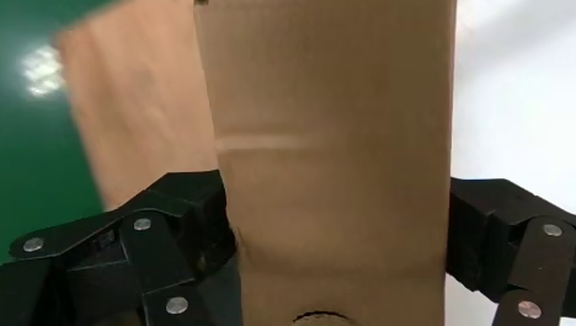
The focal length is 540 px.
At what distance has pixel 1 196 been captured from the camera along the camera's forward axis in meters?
0.635

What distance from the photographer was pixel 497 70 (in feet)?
1.721

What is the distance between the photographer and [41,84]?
61.0cm

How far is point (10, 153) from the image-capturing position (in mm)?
619

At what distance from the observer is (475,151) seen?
0.534 metres

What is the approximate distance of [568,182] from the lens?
520mm

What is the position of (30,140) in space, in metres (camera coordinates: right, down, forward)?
(-0.298, -0.026, 0.614)

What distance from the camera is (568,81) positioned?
515 mm

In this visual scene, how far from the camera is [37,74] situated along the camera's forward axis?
610 mm

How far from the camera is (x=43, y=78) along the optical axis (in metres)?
0.609

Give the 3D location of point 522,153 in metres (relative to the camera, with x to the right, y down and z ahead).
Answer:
(0.230, -0.010, 0.527)
